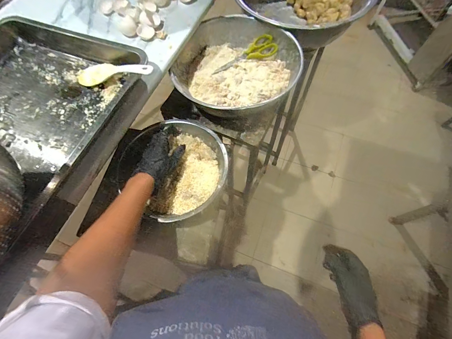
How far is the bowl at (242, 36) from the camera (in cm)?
61.2
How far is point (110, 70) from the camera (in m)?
0.464
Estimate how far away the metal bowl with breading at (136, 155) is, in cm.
52.4
